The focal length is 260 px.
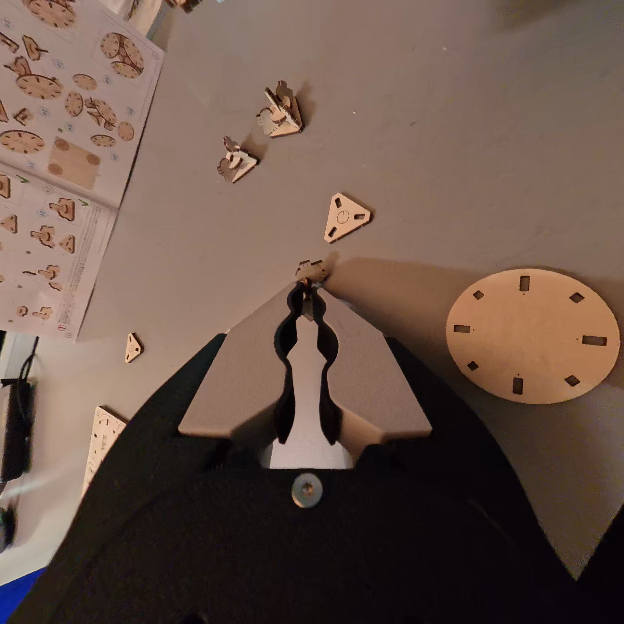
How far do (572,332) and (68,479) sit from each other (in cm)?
46.6

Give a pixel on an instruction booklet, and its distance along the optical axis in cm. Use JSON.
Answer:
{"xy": [67, 135], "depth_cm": 26.9}

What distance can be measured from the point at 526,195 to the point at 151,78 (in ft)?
1.267

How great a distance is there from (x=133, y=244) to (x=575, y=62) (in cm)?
34.9

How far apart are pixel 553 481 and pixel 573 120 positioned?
5.56 inches

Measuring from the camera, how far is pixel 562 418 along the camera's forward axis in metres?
0.098

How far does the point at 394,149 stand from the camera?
0.471 ft

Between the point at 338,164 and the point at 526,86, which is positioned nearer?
the point at 526,86

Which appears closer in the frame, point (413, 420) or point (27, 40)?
point (413, 420)

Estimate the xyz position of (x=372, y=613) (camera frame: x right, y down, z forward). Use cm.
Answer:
(0.9, 4.3, 3.7)

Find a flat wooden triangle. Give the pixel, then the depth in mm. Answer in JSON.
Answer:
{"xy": [346, 217], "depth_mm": 151}

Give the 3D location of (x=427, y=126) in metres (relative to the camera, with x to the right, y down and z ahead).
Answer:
(0.060, -0.096, 0.136)

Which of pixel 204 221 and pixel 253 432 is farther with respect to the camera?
pixel 204 221

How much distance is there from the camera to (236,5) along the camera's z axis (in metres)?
0.233

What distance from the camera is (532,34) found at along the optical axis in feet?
0.381

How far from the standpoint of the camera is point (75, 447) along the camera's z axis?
0.301 meters

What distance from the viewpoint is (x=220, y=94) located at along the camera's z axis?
232 mm

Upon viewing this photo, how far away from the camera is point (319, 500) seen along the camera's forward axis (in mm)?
50

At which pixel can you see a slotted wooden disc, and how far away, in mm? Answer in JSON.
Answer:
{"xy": [531, 336], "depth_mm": 103}

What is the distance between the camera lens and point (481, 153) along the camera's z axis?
121 mm
